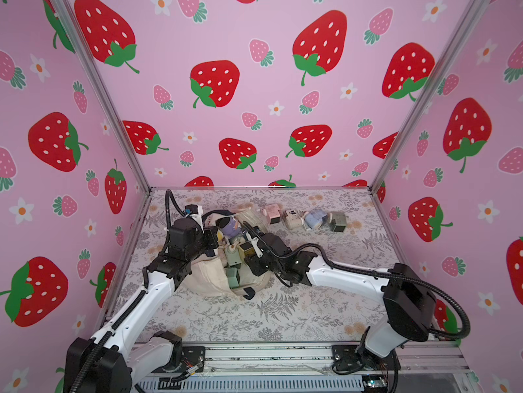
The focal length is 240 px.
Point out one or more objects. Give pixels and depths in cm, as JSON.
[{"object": "pink pencil sharpener", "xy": [273, 210], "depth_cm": 107.6}]
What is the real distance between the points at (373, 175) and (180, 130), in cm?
97.1
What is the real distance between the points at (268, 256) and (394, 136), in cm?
84.1
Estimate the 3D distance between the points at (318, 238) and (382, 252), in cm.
26.9
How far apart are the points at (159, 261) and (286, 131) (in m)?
0.754
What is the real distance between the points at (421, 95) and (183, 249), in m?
1.016
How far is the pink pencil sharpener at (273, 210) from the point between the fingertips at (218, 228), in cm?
34.3
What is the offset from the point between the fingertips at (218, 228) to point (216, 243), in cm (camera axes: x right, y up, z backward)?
0.9, -3.8, 10.1
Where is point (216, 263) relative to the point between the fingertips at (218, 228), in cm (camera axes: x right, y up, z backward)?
0.5, -10.3, 7.0
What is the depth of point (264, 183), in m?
1.262
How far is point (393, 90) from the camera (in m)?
0.894
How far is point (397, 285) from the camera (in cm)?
50.5
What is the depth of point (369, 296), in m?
0.490
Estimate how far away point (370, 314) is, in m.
0.845
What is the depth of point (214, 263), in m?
0.749
